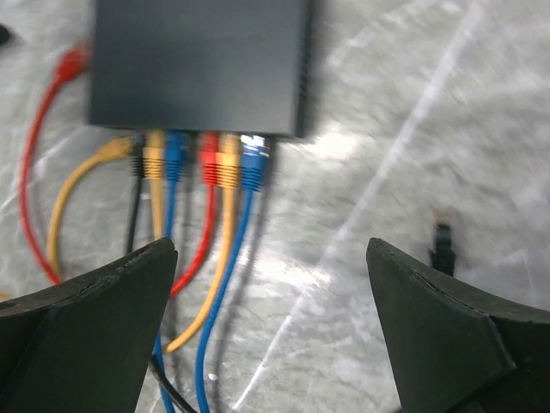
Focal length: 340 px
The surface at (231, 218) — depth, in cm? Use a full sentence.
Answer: The surface at (231, 218) sits 22.2 cm from the camera.
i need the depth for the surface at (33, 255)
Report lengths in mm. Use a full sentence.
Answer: Measured from the camera, the surface at (33, 255) is 308 mm away.
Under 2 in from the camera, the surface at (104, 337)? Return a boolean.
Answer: False
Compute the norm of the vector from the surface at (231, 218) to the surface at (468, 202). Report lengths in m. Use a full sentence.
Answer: A string stretched from the surface at (231, 218) to the surface at (468, 202) would measure 0.140 m.
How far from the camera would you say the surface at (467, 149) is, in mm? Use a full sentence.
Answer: The distance between the lens and the surface at (467, 149) is 178 mm.
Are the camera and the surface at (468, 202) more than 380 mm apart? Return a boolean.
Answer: False
